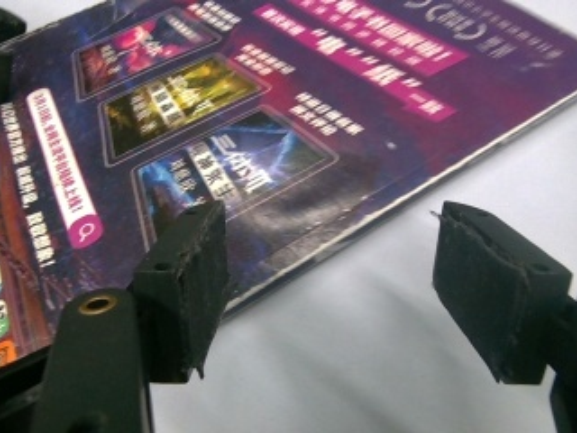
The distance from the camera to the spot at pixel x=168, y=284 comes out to 3 inches.
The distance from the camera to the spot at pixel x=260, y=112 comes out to 6 inches.
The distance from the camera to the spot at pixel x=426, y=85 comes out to 6 inches.
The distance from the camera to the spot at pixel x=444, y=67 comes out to 7 inches.
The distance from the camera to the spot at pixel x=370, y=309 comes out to 5 inches.
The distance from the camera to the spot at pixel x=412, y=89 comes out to 6 inches.
